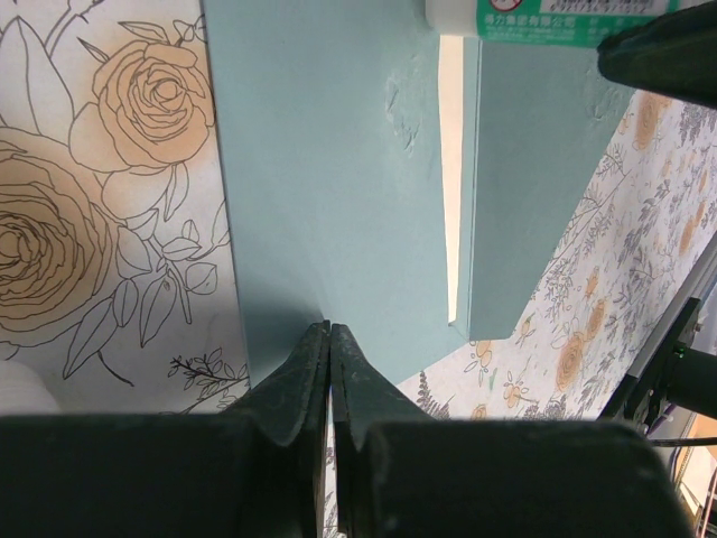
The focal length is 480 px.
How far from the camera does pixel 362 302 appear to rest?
16.4 centimetres

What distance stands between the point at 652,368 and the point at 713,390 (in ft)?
0.191

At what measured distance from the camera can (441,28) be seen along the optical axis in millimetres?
154

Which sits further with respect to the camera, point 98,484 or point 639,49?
point 639,49

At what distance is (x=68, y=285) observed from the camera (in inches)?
3.83

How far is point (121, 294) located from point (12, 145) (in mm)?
37

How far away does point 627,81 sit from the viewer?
0.404ft

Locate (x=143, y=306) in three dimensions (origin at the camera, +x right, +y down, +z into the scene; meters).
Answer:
(-0.050, 0.009, 0.110)

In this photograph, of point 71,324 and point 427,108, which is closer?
point 71,324

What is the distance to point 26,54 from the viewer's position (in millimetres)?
84

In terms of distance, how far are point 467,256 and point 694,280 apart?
1.648ft

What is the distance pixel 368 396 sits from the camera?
8.7 centimetres

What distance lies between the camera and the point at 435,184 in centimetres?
17.8

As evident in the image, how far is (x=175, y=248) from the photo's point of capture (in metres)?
0.113

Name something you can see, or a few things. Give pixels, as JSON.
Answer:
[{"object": "glue stick", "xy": [531, 14]}]

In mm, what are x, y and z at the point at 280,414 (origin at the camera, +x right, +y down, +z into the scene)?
(-13, 23, 77)

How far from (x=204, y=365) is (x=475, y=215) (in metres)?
0.127

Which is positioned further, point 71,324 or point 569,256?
point 569,256
